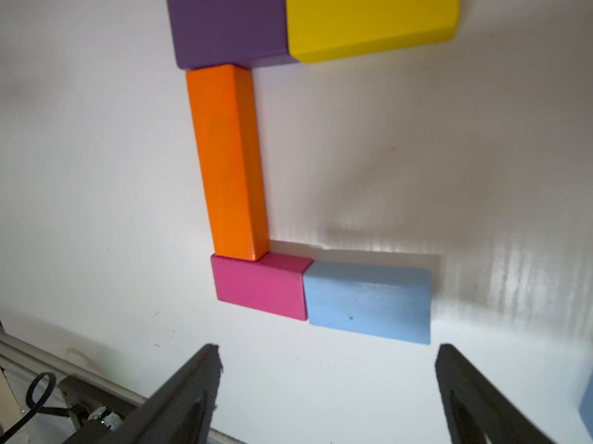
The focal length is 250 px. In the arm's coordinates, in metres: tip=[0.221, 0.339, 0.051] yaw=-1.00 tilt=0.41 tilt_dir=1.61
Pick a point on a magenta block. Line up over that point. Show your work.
Magenta block: at (260, 288)
Spot straight below the gripper: (348, 314)
Offset right in the image ~ -0.051 m
Offset up in the image ~ 0.003 m
Image right, in the arm's axes = (cos(yaw), sin(yaw)) = (cos(-1.00), sin(-1.00)) = (0.540, -0.841)
Image up, in the arm's axes = (-sin(yaw), cos(yaw)) = (0.841, 0.540)
Move = offset right * image right + offset up * image up = -0.051 * (0.540, -0.841) + 0.003 * (0.841, 0.540) = (-0.025, 0.045) m
Goal = tip + move = (0.221, 0.339) + (-0.025, 0.045) = (0.196, 0.384) m
Distance to move = sqrt((-0.025)**2 + 0.045**2) = 0.051 m
Lined up already (within 0.02 m)? 0.051 >= 0.02, so no
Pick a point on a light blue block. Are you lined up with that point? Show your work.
Light blue block: at (368, 302)
Spot straight below the gripper: (348, 314)
Offset right in the image ~ 0.010 m
Offset up in the image ~ 0.008 m
Image right, in the arm's axes = (cos(yaw), sin(yaw)) = (cos(-1.00), sin(-1.00)) = (0.540, -0.841)
Image up, in the arm's axes = (-sin(yaw), cos(yaw)) = (0.841, 0.540)
Move = offset right * image right + offset up * image up = 0.010 * (0.540, -0.841) + 0.008 * (0.841, 0.540) = (0.012, -0.004) m
Goal = tip + move = (0.221, 0.339) + (0.012, -0.004) = (0.233, 0.335) m
Distance to move = sqrt(0.012**2 + (-0.004)**2) = 0.013 m
Lined up (within 0.02 m)? 0.013 < 0.02, so yes
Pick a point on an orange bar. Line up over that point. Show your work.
Orange bar: at (228, 162)
Spot straight below the gripper: (348, 314)
Offset right in the image ~ -0.063 m
Offset up in the image ~ 0.067 m
Image right, in the arm's axes = (cos(yaw), sin(yaw)) = (cos(-1.00), sin(-1.00)) = (0.540, -0.841)
Image up, in the arm's axes = (-sin(yaw), cos(yaw)) = (0.841, 0.540)
Move = offset right * image right + offset up * image up = -0.063 * (0.540, -0.841) + 0.067 * (0.841, 0.540) = (0.022, 0.089) m
Goal = tip + move = (0.221, 0.339) + (0.022, 0.089) = (0.243, 0.428) m
Distance to move = sqrt(0.022**2 + 0.089**2) = 0.092 m
Lined up already (within 0.02 m)? 0.092 >= 0.02, so no
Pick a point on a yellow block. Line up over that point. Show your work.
Yellow block: at (370, 27)
Spot straight below the gripper: (348, 314)
Offset right in the image ~ 0.005 m
Offset up in the image ~ 0.113 m
Image right, in the arm's axes = (cos(yaw), sin(yaw)) = (cos(-1.00), sin(-1.00)) = (0.540, -0.841)
Image up, in the arm's axes = (-sin(yaw), cos(yaw)) = (0.841, 0.540)
Move = offset right * image right + offset up * image up = 0.005 * (0.540, -0.841) + 0.113 * (0.841, 0.540) = (0.098, 0.057) m
Goal = tip + move = (0.221, 0.339) + (0.098, 0.057) = (0.319, 0.396) m
Distance to move = sqrt(0.098**2 + 0.057**2) = 0.113 m
Lined up already (within 0.02 m)? 0.113 >= 0.02, so no
